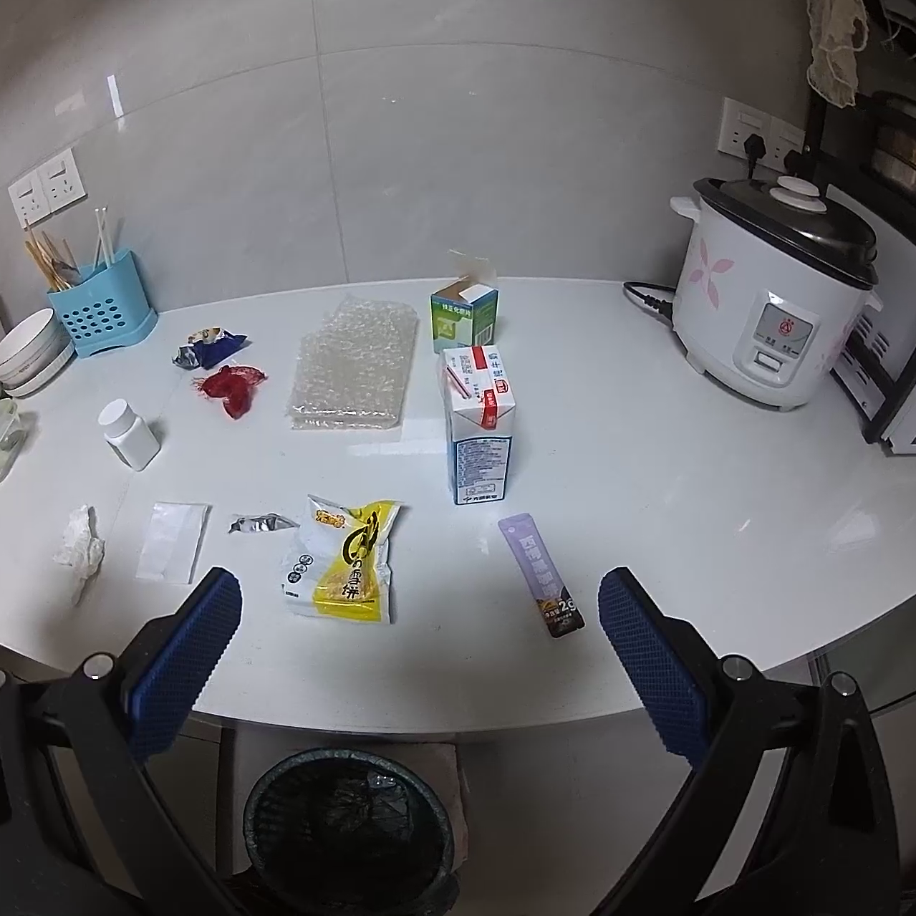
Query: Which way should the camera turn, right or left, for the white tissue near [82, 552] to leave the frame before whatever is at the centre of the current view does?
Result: right
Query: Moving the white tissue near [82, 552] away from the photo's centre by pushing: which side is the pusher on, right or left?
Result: right
